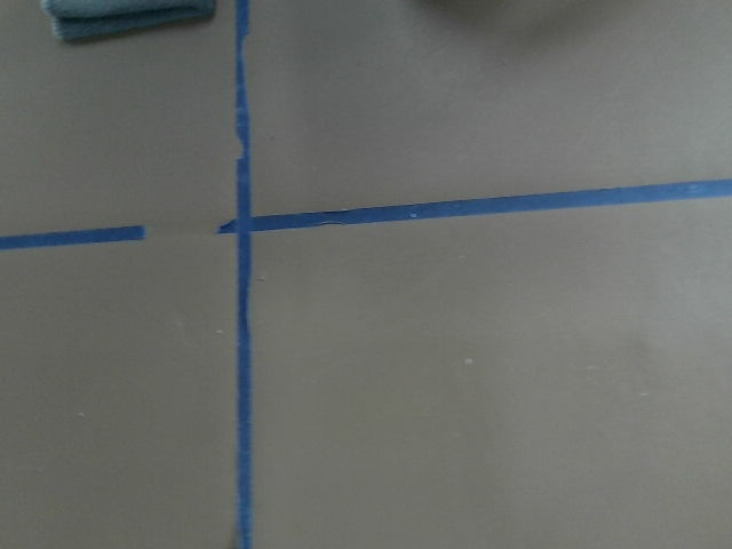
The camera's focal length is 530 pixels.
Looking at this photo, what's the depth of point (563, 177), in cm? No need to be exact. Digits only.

32

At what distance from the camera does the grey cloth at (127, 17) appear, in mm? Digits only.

376

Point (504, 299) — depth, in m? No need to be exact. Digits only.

0.32

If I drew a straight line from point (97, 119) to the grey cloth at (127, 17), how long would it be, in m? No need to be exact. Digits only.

0.08

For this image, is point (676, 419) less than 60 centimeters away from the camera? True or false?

True

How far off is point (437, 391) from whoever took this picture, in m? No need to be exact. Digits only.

0.33

